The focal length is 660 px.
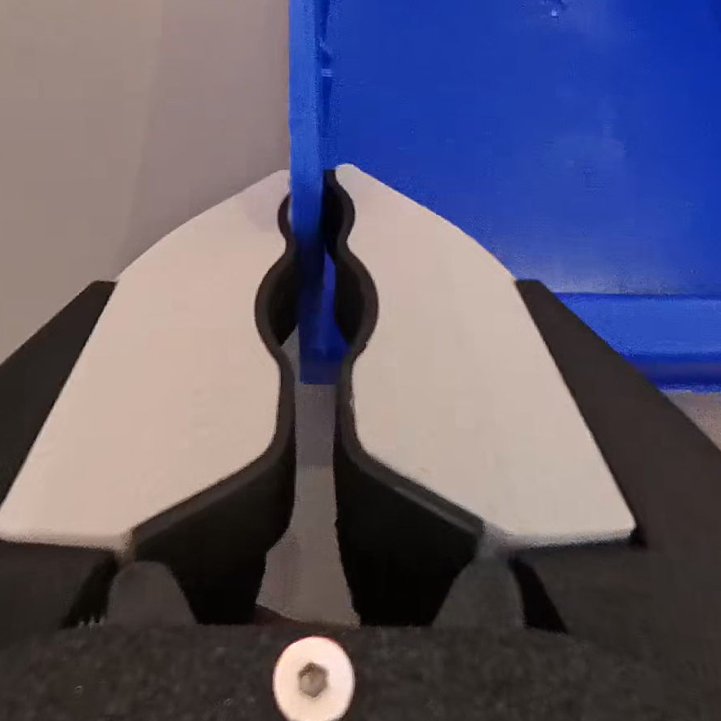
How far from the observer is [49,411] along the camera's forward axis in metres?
0.076

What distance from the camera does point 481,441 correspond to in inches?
3.00

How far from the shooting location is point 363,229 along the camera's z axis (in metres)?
0.104

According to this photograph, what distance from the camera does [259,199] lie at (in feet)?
0.359

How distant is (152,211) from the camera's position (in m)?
0.197

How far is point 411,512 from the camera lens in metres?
0.072

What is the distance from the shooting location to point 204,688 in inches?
2.13
